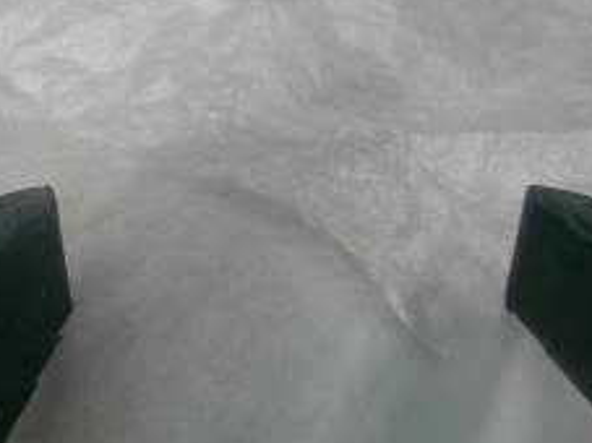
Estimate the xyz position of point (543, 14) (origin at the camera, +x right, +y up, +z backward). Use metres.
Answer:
(0.061, 0.051, -0.147)

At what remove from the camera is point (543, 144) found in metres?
0.128

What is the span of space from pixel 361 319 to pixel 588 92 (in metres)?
0.081

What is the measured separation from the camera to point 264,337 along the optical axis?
0.327 feet

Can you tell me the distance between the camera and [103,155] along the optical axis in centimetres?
11.1

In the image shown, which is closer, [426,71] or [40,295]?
[40,295]

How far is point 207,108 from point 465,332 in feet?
0.223

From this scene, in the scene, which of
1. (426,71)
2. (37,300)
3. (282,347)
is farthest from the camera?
(426,71)

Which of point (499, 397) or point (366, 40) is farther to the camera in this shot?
point (366, 40)

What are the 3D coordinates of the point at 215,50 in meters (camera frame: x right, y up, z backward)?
(-0.018, 0.037, -0.126)

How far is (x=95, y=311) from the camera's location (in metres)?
0.097

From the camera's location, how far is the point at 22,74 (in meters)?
0.116

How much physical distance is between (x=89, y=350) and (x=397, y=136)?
7.5cm

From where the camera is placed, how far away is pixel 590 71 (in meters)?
0.140

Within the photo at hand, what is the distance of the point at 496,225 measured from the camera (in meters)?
0.117

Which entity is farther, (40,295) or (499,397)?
(499,397)

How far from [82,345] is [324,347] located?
0.042 meters

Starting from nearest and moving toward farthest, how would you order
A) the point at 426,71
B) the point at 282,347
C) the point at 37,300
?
the point at 37,300 < the point at 282,347 < the point at 426,71

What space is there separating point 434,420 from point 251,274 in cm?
4.1

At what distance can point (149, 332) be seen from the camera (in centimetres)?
9.7

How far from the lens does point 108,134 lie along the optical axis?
0.113 m

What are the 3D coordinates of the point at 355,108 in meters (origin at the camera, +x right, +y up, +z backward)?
(0.013, 0.024, -0.125)

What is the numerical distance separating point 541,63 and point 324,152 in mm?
60
